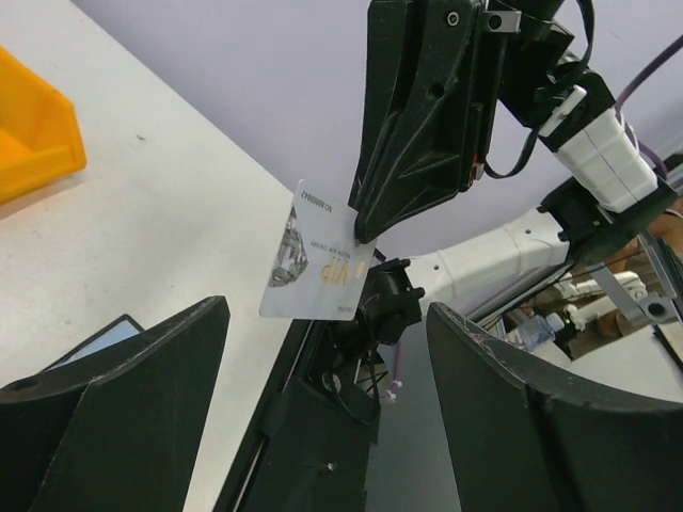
**Of pixel 604,237 and pixel 303,197, which has the smaller depth? Return JSON.**
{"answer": "pixel 303,197"}

**how far away is pixel 542,369 from the camera in this shot
Give it in millimetres. Return JSON.**
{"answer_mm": 86}

**What depth does the camera see pixel 227,340 at? Give it in millimetres. Return JSON.**
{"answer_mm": 471}

**please estimate depth for pixel 93,280
Give it in millimetres. Return JSON.**
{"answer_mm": 404}

**Using depth, how far is pixel 303,197 from pixel 184,346? Give it in millimetres. Return JSON.**
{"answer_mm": 69}

**Does the camera see pixel 184,346 from a shorter distance than pixel 476,81? Return JSON.**
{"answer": true}

